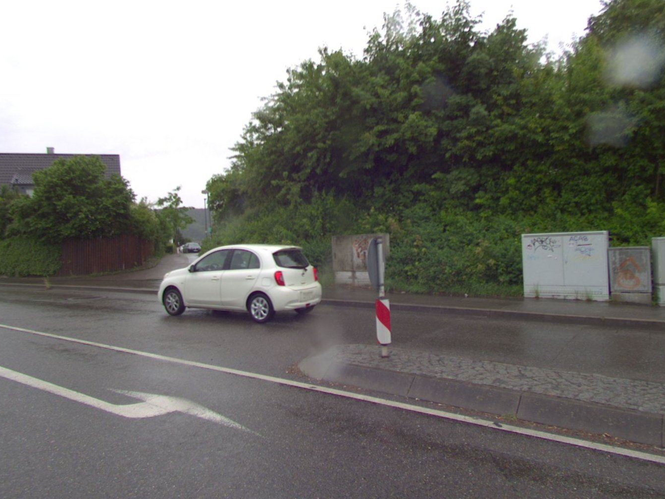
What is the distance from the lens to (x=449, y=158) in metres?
16.4

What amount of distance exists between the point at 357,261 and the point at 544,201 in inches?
248

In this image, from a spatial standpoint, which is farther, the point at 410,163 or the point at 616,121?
the point at 410,163

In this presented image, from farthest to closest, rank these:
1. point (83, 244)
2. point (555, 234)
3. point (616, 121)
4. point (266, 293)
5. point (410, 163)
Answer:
1. point (83, 244)
2. point (410, 163)
3. point (616, 121)
4. point (555, 234)
5. point (266, 293)

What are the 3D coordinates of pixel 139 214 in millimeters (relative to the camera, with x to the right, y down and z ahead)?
(-9856, -1753, 24671)

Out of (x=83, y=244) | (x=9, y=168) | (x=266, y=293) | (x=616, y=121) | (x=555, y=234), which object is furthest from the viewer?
(x=9, y=168)

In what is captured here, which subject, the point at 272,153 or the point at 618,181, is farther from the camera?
the point at 272,153

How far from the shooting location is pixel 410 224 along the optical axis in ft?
51.2

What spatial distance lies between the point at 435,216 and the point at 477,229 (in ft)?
6.24

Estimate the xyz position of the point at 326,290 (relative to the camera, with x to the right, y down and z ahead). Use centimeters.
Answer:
(-12, 71, 898)

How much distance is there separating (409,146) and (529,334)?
669cm

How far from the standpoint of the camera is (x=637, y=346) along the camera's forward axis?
11.1 meters

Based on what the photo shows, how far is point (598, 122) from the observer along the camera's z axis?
13.7 m

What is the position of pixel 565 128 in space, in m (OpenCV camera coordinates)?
(6.81, -3.47, 14.83)

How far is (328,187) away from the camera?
19497 mm

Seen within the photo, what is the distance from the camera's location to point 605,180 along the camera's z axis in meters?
14.5

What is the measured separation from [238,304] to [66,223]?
1630cm

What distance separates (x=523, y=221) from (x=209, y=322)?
9.60 m

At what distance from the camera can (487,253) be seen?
13133 millimetres

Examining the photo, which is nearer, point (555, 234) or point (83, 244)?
point (555, 234)

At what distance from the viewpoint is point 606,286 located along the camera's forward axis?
1147 cm

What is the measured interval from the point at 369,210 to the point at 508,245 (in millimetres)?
6040

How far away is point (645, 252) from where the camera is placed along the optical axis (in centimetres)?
1105
